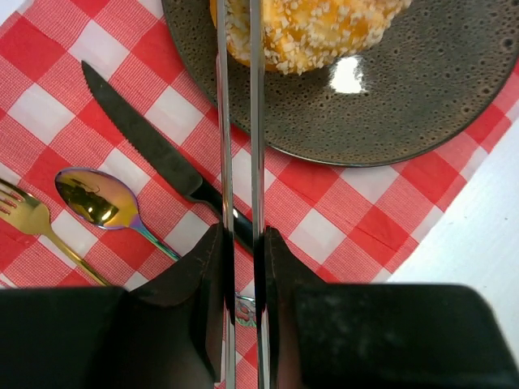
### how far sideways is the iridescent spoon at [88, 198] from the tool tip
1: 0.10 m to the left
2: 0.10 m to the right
1

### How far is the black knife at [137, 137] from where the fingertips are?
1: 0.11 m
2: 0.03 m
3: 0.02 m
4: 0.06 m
1

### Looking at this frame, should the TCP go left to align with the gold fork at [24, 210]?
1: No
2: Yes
2

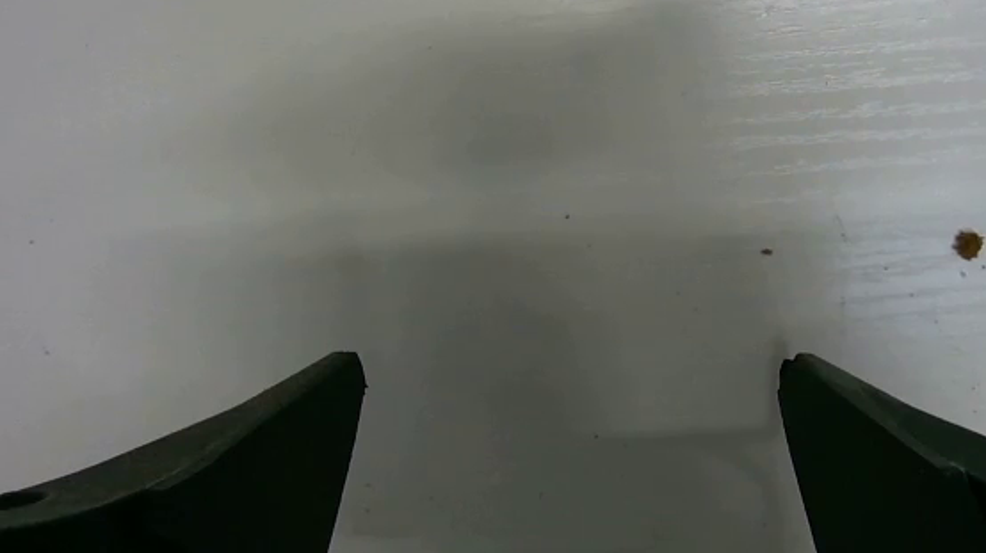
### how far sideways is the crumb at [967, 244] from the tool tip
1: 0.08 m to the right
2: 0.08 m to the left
1

